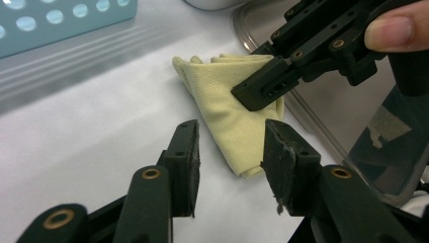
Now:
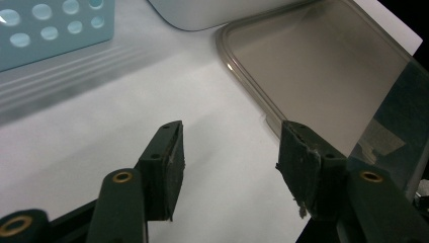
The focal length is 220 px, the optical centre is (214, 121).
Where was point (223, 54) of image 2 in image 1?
[240, 33]
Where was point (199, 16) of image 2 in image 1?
out of view
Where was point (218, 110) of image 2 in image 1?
hidden
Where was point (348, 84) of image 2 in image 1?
hidden
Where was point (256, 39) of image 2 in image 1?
[272, 20]
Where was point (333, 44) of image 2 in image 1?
hidden
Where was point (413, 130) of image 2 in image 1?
[424, 113]
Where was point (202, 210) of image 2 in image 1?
[223, 180]
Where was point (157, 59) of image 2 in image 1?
[177, 38]
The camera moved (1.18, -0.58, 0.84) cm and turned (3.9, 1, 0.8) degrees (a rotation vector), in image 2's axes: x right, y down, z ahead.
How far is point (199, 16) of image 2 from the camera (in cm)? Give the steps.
Match in image 1: out of view, so can't triangulate
Depth ≈ 18.8 cm
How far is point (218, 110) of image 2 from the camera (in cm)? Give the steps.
Match in image 1: hidden, so can't triangulate
Depth ≈ 17.8 cm
